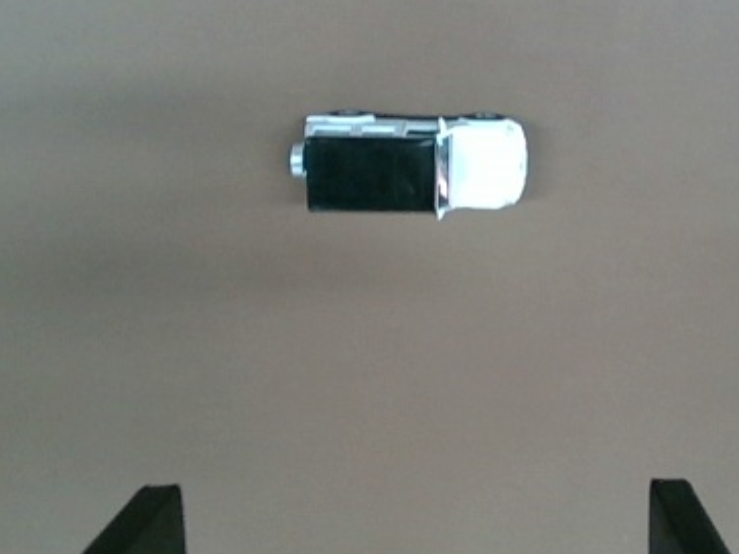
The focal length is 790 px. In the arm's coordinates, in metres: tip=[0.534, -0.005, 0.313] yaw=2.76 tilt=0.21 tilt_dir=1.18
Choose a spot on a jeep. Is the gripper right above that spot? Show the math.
Jeep: at (417, 169)
Going straight down, the gripper lands at: (452, 162)
Offset right in the image ≈ -0.019 m
Offset up in the image ≈ 0.000 m
Image right, in the arm's axes = (cos(yaw), sin(yaw)) = (cos(2.76), sin(2.76)) = (-0.928, 0.372)
Image up, in the arm's axes = (-sin(yaw), cos(yaw)) = (-0.372, -0.928)
Move = offset right × image right + offset up × image up = -0.019 × (-0.928, 0.372) + 0.000 × (-0.372, -0.928) = (0.018, -0.007) m
Target = tip + move = (0.534, -0.005) + (0.018, -0.007) = (0.552, -0.012) m
Length of the move = √(0.018² + (-0.007)²) = 0.019 m
Lined up (within 0.02 m)? 0.019 < 0.02, so yes
